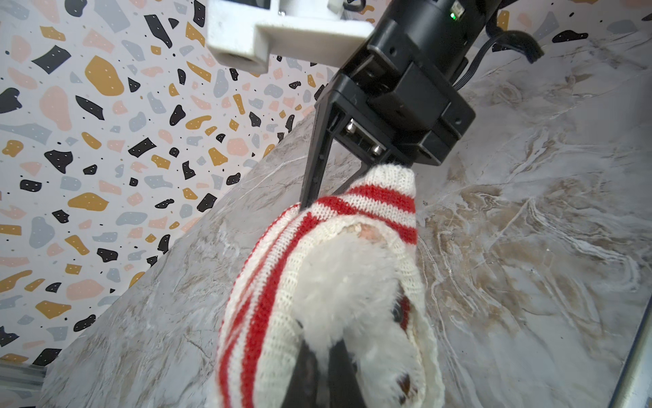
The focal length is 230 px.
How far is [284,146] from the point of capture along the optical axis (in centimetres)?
66.3

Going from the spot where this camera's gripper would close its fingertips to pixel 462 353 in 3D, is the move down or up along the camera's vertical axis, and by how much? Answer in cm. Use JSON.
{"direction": "down", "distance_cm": 6.9}

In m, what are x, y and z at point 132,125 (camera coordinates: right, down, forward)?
(-0.432, -0.192, 0.523)

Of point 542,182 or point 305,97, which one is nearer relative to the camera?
point 542,182

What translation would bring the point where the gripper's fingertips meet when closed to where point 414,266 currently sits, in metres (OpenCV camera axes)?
(0.044, -0.028, 0.014)

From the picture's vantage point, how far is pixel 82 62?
451 millimetres

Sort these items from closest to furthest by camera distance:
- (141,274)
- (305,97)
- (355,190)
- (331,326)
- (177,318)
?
(331,326), (355,190), (177,318), (141,274), (305,97)

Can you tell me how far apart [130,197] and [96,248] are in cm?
13.5

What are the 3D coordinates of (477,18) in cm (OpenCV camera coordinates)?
(8.8, -10.4, 13.0)

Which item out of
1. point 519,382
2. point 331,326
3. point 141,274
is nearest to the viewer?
point 331,326

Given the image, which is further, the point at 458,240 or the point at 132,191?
the point at 132,191

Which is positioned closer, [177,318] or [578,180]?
[578,180]

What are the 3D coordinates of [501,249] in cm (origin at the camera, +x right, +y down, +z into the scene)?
(19.7, 3.5, 25.1)

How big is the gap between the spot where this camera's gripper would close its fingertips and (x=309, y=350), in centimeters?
1.5

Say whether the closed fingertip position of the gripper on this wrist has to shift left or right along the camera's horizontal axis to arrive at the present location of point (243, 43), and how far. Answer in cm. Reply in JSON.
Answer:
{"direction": "left", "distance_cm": 3.9}

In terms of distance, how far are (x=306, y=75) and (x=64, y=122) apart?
59.1cm

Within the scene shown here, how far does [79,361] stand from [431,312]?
2.320 ft

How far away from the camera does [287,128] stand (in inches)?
29.35

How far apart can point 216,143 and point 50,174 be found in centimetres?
33.1

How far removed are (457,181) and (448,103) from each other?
25.2 cm

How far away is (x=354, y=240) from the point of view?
0.102m

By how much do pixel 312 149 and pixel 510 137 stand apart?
34.3cm

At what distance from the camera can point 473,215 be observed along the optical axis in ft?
0.943

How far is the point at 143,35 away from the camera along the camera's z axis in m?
0.491

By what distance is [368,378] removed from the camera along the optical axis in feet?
0.300

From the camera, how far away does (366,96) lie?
0.128 metres

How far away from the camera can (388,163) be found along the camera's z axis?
0.143 metres
